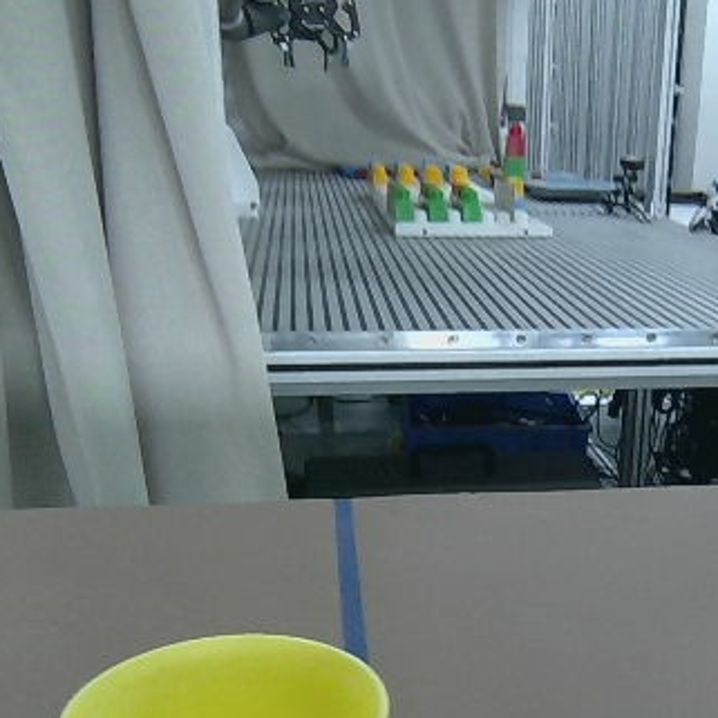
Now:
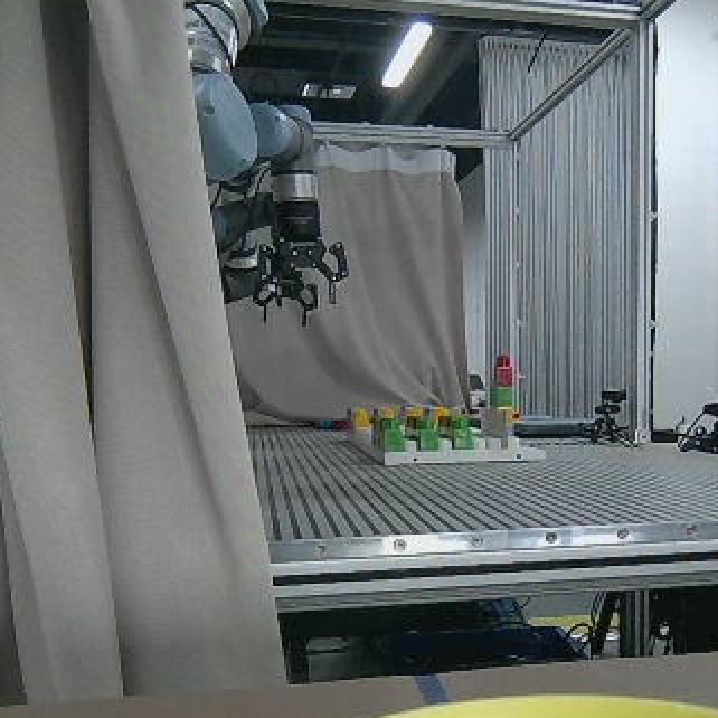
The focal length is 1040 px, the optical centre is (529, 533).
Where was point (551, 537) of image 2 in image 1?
[520, 339]
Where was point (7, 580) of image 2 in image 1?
[39, 360]
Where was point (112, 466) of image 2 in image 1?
[124, 265]
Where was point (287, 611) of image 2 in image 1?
[284, 395]
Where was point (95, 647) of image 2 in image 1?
[115, 424]
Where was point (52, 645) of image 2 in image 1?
[79, 422]
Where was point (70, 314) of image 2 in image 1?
[80, 123]
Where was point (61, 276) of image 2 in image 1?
[70, 87]
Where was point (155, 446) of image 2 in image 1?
[161, 248]
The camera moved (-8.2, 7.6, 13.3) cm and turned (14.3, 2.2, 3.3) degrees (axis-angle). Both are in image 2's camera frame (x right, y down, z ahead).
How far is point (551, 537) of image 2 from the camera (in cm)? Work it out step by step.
Match in image 1: (520, 339)
Lens distortion: small
Corrected for the turn = (520, 339) rotated by (-14.3, -2.2, -3.3) degrees = (477, 603)
Shift in x = 477 - 551 = -74 px
Pixels from centre = 477 - 529 = -52 px
Depth = (focal length · move right - pixels from centre · move ahead) / shift = (1040 · (-8.2) - (-52) · 13.3) / (-74) = (-8528 - (-691.6)) / (-74) = -7836.4 / (-74) = 105.9 cm
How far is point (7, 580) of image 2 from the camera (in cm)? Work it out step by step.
Match in image 1: (39, 360)
Lens distortion: small
Corrected for the turn = (39, 360) rotated by (-14.3, -2.2, -3.3) degrees = (-9, 650)
Shift in y = 650 - 580 = 70 px
Pixels from centre = 650 - 533 = 117 px
Depth = (focal length · move down - pixels from centre · move ahead) / shift = (1040 · 7.6 - 117 · 13.3) / 70 = (7904 - 1556.1) / 70 = 6347.9 / 70 = 90.7 cm
